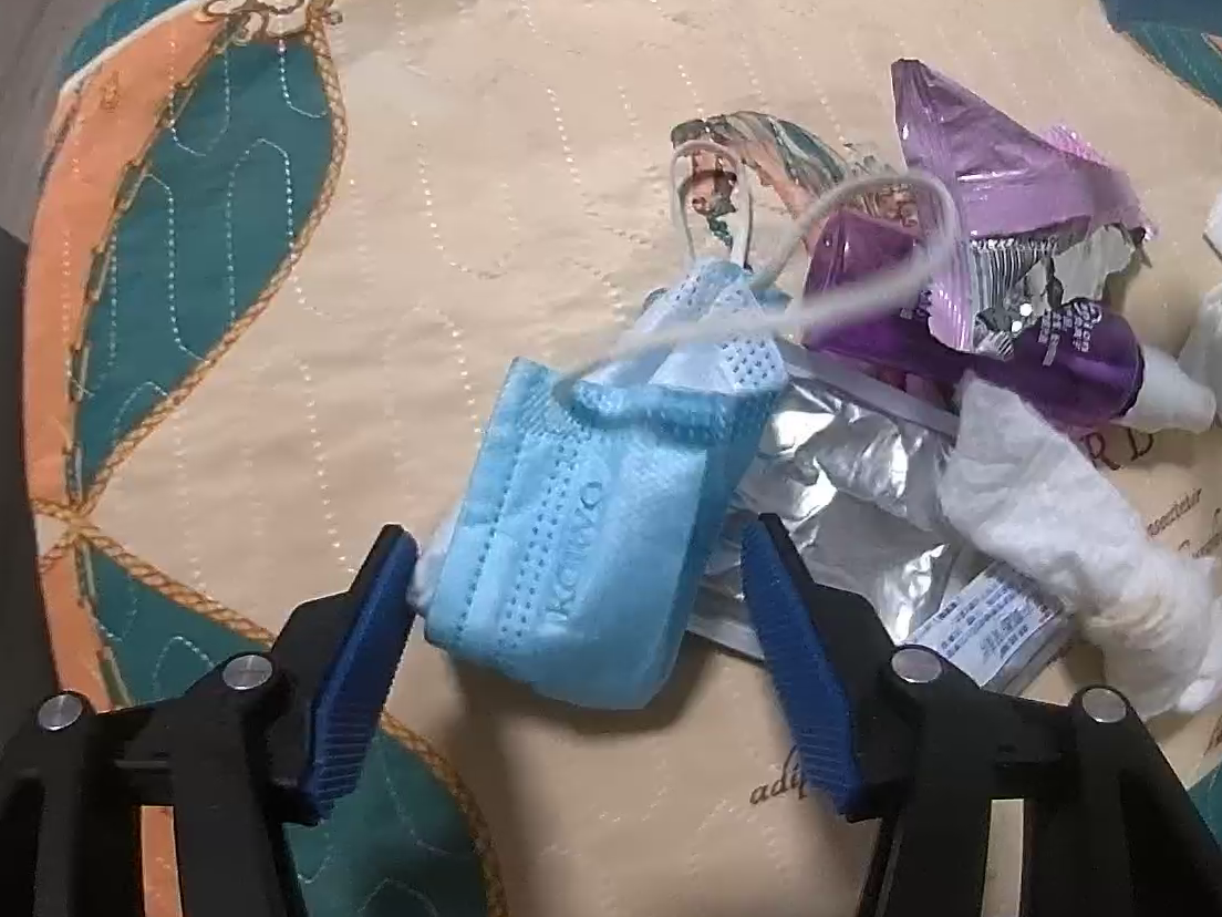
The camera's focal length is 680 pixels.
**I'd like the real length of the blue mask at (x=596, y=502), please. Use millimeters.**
62 millimetres

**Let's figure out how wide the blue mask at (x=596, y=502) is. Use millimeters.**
43 millimetres

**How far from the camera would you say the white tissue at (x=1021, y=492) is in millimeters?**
121 millimetres

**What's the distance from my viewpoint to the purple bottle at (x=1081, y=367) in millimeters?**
125 millimetres

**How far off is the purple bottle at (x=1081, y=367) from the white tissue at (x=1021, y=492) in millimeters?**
34 millimetres

